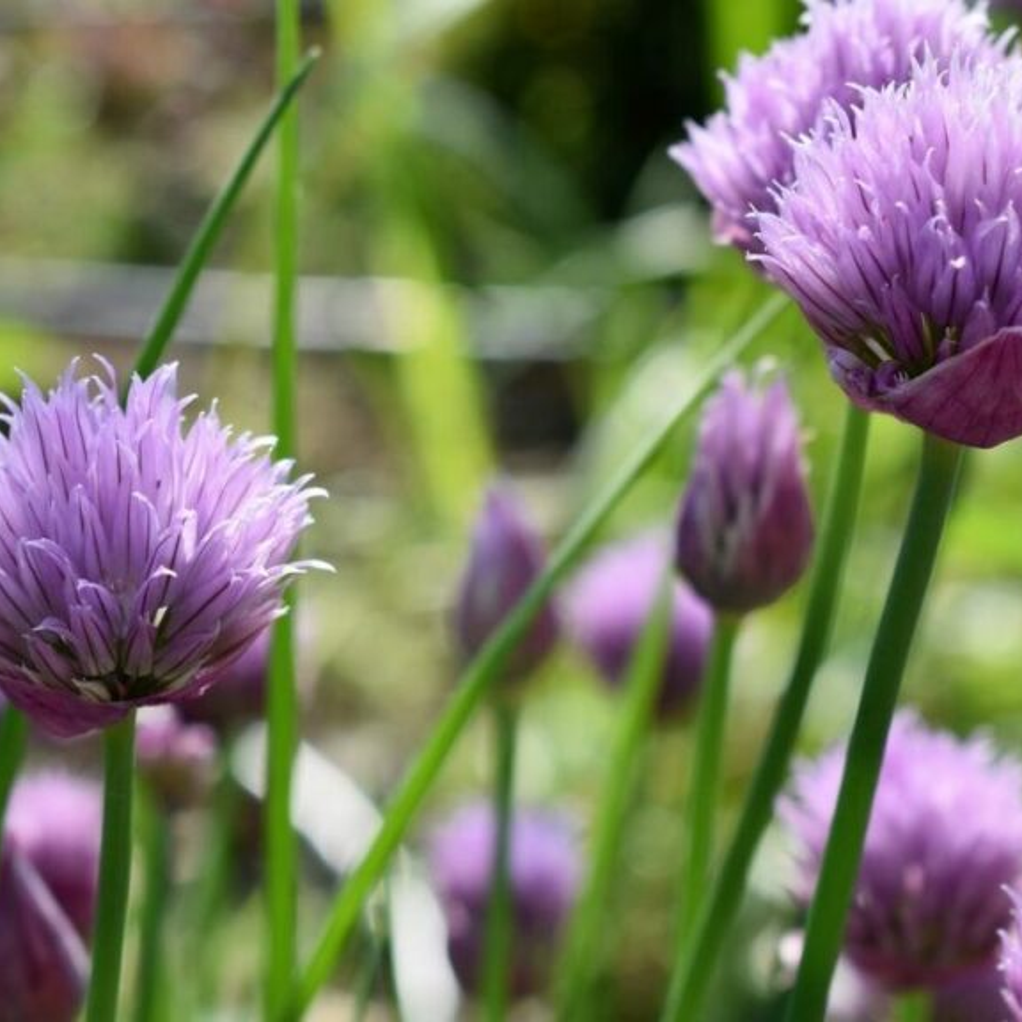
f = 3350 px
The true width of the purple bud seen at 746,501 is 1 centimeter.
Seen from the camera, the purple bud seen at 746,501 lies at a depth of 27 centimeters.
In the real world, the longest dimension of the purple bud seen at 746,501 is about 2 centimeters.
